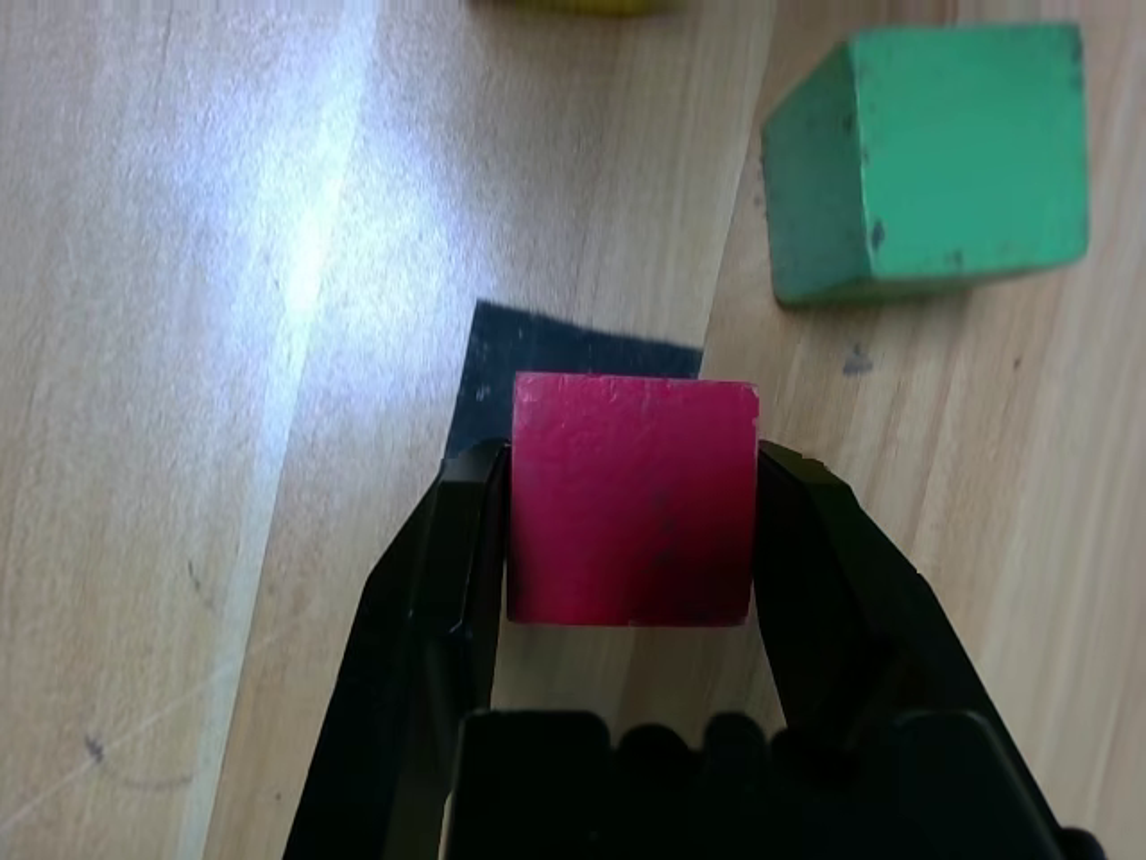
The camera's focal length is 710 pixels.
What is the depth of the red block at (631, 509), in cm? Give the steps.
Physical size ≈ 4.1 cm
Edges: (627, 624), (636, 379)
Size in the image = sqrt((636 - 627)^2 + (624 - 379)^2) = 245 px
Depth = focal length * physical size / size in the image = 710 * 4.1 / 245 = 11.9 cm
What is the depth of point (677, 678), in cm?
15.4
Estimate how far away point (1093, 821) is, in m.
0.165
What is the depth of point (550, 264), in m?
0.148
